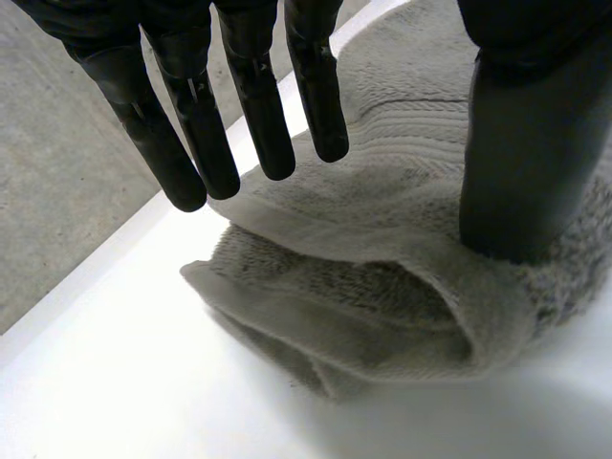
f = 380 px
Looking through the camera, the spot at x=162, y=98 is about 0.614 m away.
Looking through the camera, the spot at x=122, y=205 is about 0.595 m away.
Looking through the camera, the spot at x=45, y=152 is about 0.529 m away.
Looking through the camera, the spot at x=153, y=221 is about 0.505 m away.
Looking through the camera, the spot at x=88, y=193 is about 0.565 m away.
